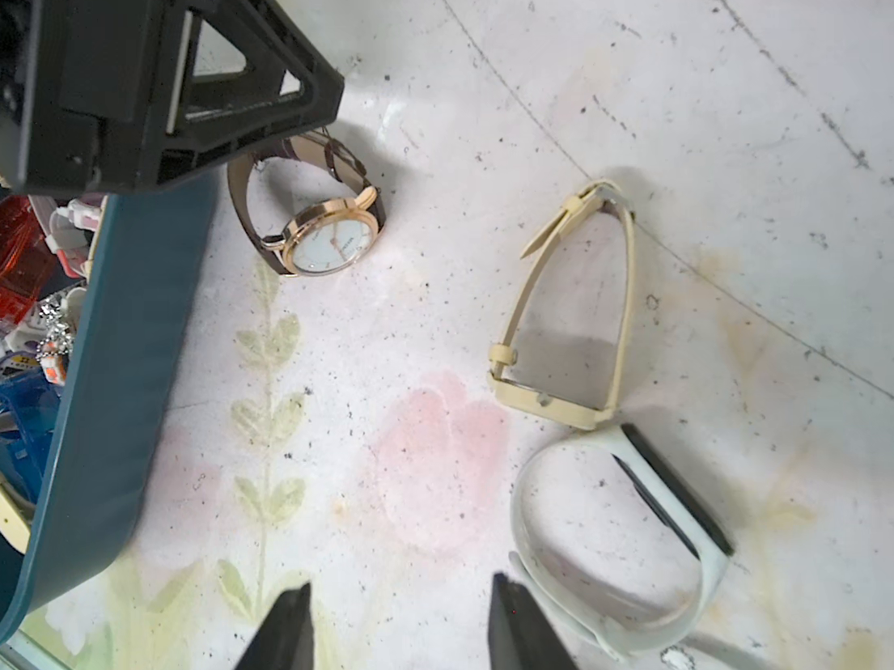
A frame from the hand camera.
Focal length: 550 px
> Which horizontal way, in image terms, does the brown-strapped watch at x=302, y=255 need to be moved to align with the gripper?
A) left B) right
B) right
> If the gripper moves 20 cm straight forward, do its fingertips undershoot the position level with the brown-strapped watch at x=302, y=255?
A) No B) Yes
A) No
